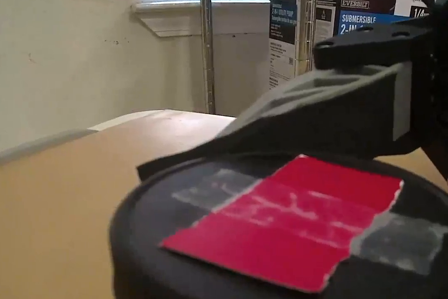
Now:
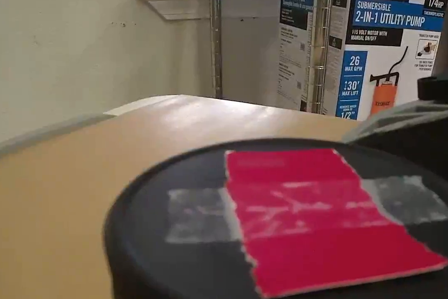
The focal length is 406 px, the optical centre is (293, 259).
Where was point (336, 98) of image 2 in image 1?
hidden
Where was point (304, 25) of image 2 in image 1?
[291, 39]
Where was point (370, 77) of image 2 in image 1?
hidden
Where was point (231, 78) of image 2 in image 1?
[223, 93]
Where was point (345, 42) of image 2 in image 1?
hidden
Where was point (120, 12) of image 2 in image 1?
[114, 30]
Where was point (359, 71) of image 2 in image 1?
hidden
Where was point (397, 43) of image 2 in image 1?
hidden
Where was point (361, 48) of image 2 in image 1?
hidden
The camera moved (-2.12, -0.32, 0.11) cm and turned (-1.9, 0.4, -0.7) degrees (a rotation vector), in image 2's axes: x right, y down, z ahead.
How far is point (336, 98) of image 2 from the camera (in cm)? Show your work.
In image 1: hidden, so can't triangulate
Depth by eye ≈ 65.0 cm
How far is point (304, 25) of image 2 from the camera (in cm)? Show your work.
In image 1: (291, 39)
Lens distortion: too large to triangulate
Depth by eye ≈ 68.0 cm
